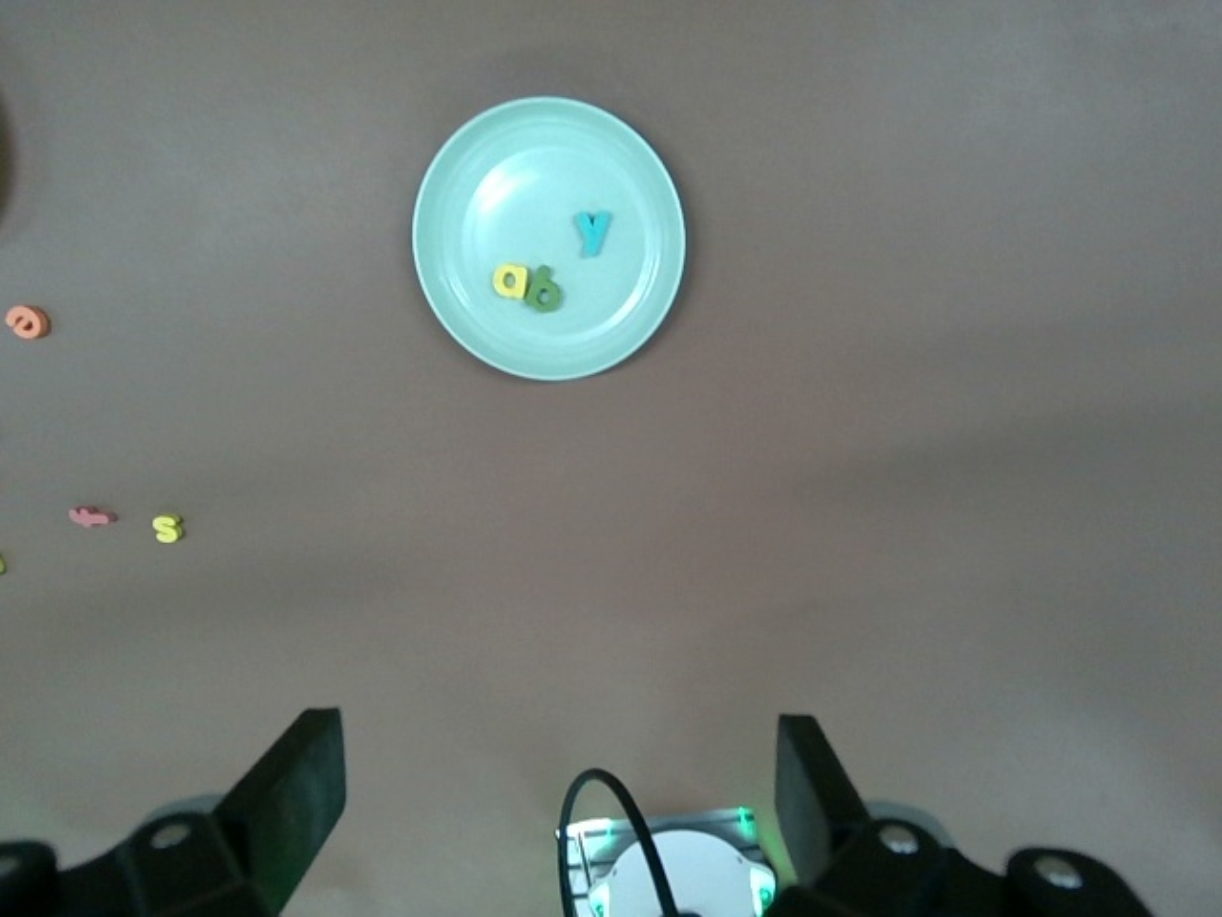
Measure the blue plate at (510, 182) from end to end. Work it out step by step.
Physical size ≈ 19.7 cm
Edge pixels: (450, 139), (647, 337)
Size in the image = √((647 − 450)² + (337 − 139)²) = 279 px
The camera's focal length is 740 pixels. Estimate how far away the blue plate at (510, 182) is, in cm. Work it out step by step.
Distance = focal length × physical size ÷ size in the image = 740 × 19.7 ÷ 279 = 52.3 cm
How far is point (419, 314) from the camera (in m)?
0.579
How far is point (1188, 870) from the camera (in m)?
0.729
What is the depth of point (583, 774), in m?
0.709
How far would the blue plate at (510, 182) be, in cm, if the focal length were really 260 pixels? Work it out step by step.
Distance = focal length × physical size ÷ size in the image = 260 × 19.7 ÷ 279 = 18.4 cm
